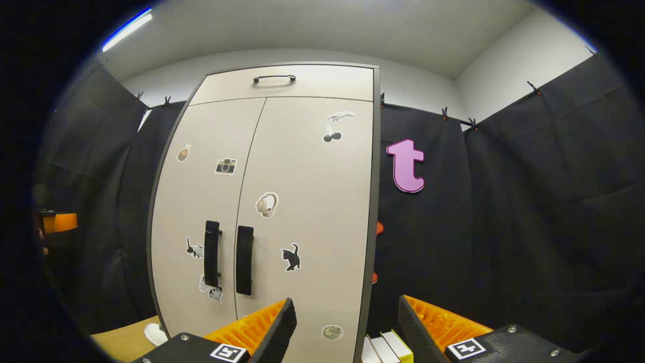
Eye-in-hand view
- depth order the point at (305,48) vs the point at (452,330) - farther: the point at (305,48)
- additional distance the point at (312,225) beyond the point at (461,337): 32.2 cm
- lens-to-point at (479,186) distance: 96.8 cm
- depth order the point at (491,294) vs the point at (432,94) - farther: the point at (432,94)
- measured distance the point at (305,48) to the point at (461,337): 288.4 cm
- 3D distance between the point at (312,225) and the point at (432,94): 264.1 cm
